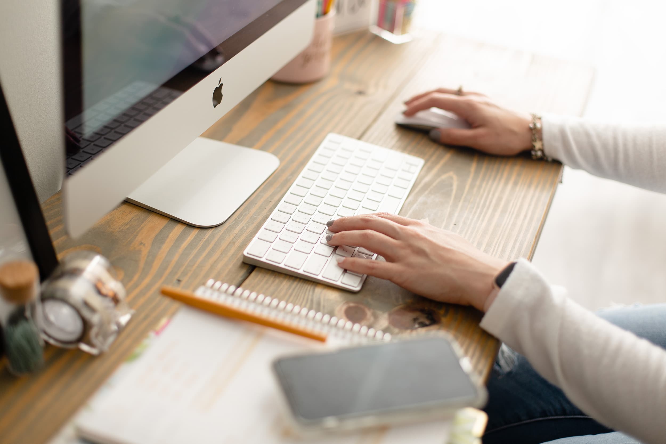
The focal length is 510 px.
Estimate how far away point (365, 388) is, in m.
0.430
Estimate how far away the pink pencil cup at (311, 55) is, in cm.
103.9
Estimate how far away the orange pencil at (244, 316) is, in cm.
50.9
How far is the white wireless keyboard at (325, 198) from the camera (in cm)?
74.4
